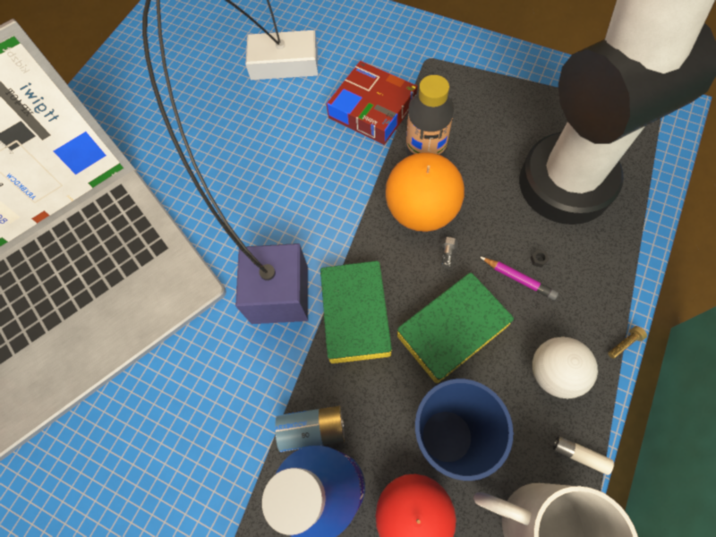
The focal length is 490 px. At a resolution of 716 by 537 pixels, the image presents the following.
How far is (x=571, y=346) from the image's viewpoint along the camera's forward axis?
0.445 meters

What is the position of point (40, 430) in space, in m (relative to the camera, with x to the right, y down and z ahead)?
(-0.315, 0.161, 0.487)

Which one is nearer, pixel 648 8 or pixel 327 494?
pixel 327 494

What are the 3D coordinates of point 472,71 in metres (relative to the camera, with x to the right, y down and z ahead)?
(0.149, -0.258, 0.640)

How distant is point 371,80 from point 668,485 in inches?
35.47

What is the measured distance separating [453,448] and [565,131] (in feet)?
1.076

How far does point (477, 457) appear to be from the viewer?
1.367 feet

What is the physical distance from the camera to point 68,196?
1.846ft

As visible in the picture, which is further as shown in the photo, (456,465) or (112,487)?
(112,487)

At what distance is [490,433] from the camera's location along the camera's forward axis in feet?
1.350

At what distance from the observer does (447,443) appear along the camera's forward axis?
46.5cm

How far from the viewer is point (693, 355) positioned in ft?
3.333

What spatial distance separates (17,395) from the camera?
49.4 cm

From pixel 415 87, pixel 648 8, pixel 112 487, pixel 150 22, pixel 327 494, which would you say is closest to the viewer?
pixel 327 494

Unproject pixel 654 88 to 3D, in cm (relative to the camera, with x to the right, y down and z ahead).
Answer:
(22.7, -13.8, 37.5)

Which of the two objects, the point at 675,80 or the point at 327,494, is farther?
the point at 675,80

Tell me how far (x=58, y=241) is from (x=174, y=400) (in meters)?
0.235

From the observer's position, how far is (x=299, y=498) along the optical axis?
9.65 inches

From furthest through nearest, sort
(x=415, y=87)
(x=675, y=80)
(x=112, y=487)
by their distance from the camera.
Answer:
(x=415, y=87) → (x=112, y=487) → (x=675, y=80)

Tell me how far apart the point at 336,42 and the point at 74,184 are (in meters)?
0.380

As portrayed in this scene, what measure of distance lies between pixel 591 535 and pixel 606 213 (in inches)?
13.01

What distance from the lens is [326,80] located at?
0.647 meters

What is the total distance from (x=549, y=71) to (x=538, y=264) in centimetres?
28.1
